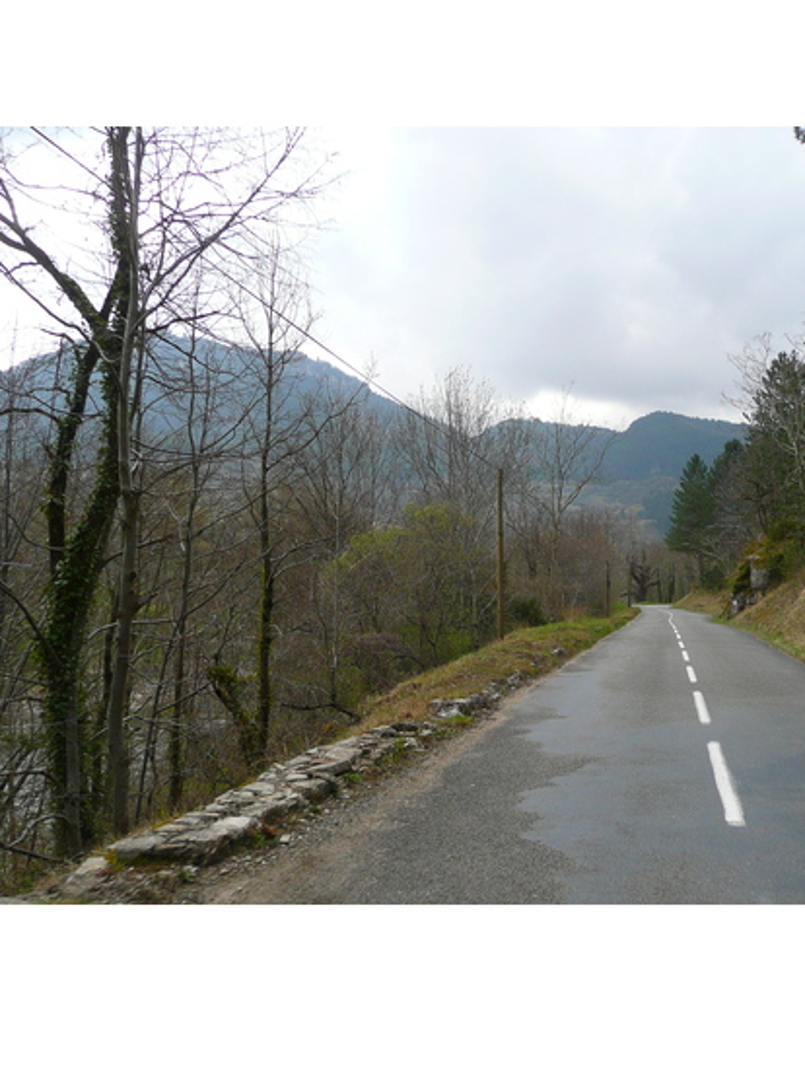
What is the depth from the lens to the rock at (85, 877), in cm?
441.4
